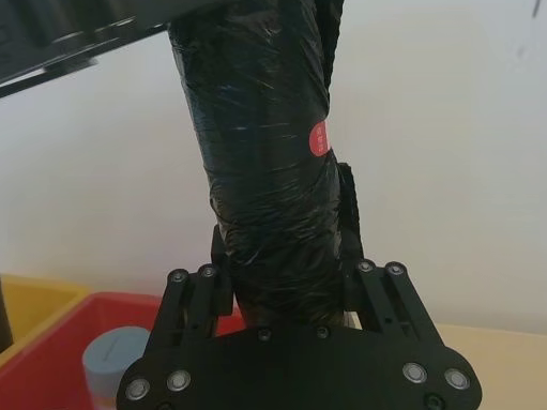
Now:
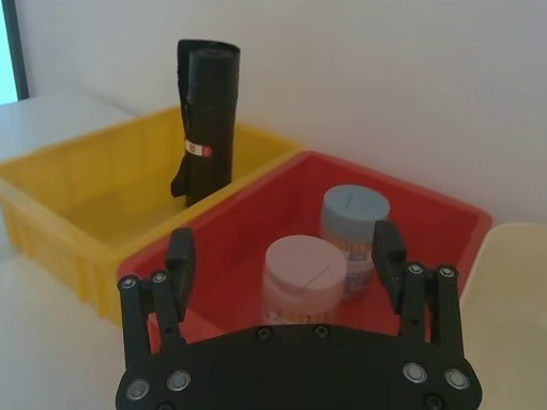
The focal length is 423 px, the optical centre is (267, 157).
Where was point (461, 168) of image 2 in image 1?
hidden
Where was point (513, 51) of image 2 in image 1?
hidden
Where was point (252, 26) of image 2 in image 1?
[23, 176]
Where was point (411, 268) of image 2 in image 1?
on the gripper
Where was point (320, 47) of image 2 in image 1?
[90, 186]
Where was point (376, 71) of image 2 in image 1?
[143, 199]
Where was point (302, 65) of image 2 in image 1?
[78, 206]
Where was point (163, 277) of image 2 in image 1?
on the gripper
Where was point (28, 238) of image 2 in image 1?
out of view
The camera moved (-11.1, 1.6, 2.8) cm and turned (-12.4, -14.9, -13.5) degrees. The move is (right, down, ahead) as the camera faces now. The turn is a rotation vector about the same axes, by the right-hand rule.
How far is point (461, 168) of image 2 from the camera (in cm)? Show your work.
Same point in image 1: hidden, so can't triangulate
Depth ≈ 38.0 cm
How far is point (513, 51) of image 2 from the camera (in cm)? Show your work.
Same point in image 1: hidden, so can't triangulate
Depth ≈ 32.8 cm
